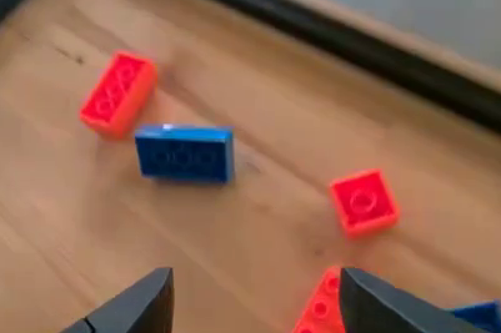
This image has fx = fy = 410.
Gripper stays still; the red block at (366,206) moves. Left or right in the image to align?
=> left
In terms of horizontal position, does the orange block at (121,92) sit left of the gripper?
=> yes
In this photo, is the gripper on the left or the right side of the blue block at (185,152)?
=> right
